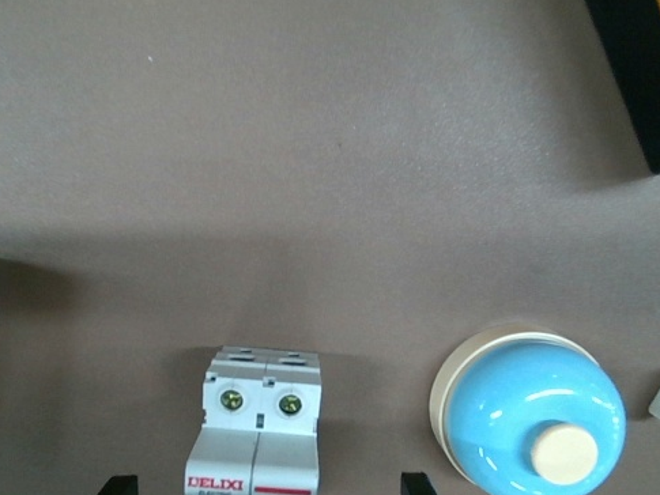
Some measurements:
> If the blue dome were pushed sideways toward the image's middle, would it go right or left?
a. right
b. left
b. left
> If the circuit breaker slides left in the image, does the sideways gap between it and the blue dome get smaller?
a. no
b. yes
a. no
